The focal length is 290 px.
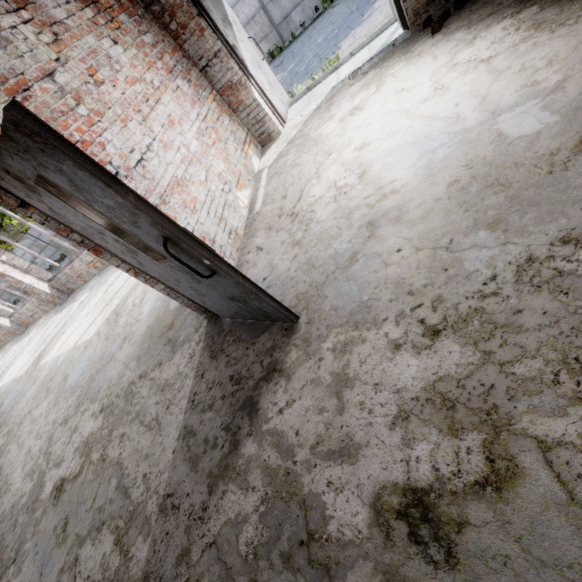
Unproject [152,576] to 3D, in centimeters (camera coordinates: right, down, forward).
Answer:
(-104, 214, 219)

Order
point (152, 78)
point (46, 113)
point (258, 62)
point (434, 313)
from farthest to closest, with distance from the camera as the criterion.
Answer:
point (258, 62)
point (152, 78)
point (46, 113)
point (434, 313)

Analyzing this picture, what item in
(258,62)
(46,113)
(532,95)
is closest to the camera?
(532,95)

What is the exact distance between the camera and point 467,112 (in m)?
2.66

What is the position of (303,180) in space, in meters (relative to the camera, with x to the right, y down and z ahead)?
(0.17, -1.50, 3.95)

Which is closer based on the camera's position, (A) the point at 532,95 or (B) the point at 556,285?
(B) the point at 556,285

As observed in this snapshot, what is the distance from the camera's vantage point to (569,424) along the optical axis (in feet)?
4.15

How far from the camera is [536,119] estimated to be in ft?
7.11

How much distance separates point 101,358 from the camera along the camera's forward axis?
17.1 feet

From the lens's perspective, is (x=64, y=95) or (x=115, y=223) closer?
(x=115, y=223)

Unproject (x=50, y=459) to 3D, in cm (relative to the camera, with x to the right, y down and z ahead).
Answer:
(-359, 252, 434)

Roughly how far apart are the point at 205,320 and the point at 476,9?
4966mm

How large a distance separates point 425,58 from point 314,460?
15.1 feet

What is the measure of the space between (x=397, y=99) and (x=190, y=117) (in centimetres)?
280

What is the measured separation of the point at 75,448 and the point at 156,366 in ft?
5.72

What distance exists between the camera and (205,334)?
3.47m

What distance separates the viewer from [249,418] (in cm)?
239

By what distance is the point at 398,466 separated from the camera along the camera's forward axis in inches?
61.9

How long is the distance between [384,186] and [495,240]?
1250 millimetres

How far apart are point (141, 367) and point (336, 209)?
3.35 m

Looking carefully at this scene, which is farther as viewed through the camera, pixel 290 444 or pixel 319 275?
pixel 319 275

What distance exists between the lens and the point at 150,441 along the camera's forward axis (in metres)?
3.06

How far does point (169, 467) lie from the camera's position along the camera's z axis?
2672mm
